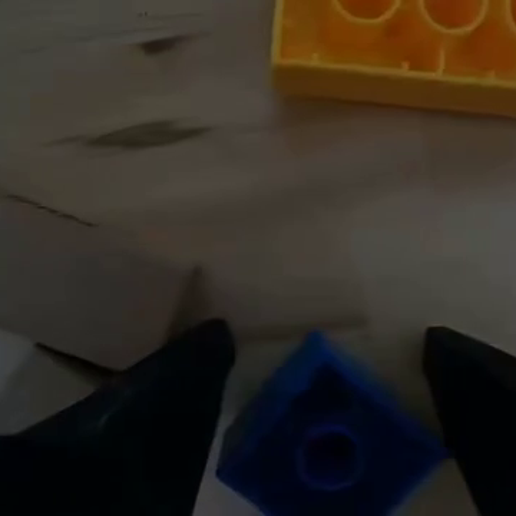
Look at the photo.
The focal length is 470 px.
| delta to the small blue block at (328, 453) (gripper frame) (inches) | 0 to the left, 0 down, 1 back |
